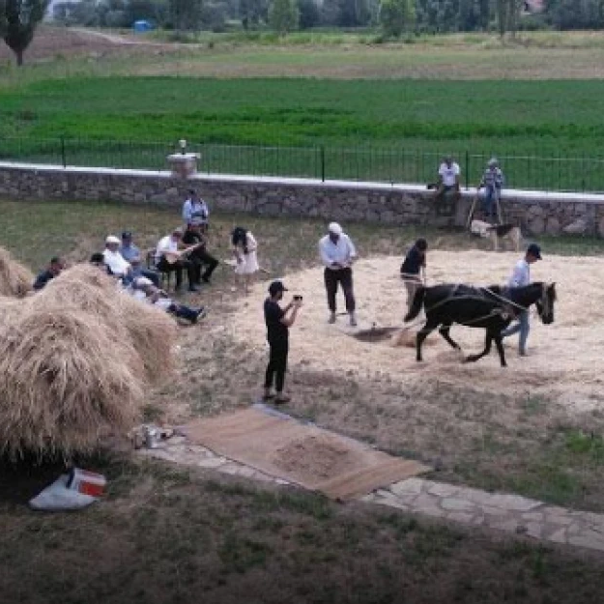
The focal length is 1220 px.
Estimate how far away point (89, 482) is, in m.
11.602
